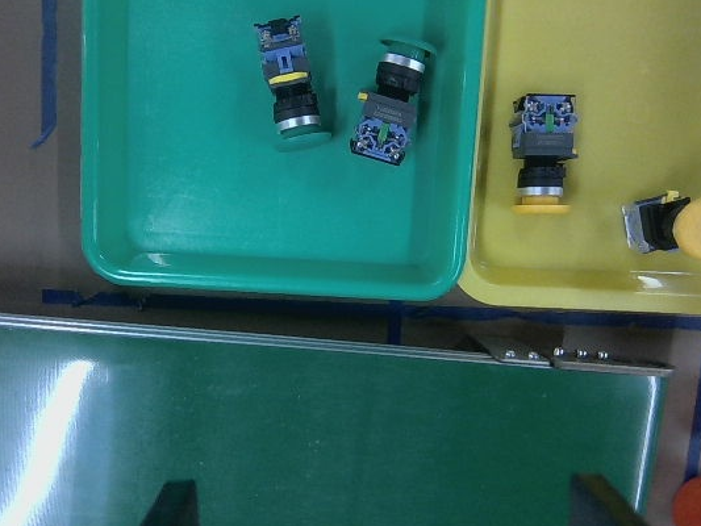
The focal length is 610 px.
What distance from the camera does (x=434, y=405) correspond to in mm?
375

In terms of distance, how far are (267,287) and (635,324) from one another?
0.270 meters

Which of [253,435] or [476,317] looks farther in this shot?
[476,317]

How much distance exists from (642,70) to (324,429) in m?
0.324

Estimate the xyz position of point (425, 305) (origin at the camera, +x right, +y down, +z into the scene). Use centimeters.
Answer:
(5.4, 3.1, 44.1)

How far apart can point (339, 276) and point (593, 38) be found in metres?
0.237

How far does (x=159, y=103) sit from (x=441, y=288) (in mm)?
224

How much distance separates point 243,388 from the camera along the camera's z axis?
0.367 metres

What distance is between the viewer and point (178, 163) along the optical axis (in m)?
0.413

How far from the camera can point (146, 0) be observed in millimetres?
397

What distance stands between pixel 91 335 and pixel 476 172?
10.76 inches

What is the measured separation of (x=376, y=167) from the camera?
1.385ft

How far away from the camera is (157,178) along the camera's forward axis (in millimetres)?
413

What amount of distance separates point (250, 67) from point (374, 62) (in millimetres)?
83

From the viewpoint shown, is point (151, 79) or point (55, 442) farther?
point (151, 79)

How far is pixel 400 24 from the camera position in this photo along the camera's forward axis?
41.2 cm

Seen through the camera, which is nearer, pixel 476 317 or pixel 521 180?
pixel 521 180

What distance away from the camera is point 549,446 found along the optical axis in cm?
38.4

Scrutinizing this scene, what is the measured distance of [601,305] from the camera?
41.8 cm

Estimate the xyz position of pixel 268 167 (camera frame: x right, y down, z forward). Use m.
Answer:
(-0.056, -0.065, 0.418)

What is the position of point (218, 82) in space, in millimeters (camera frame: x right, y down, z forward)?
(-88, -121, 408)
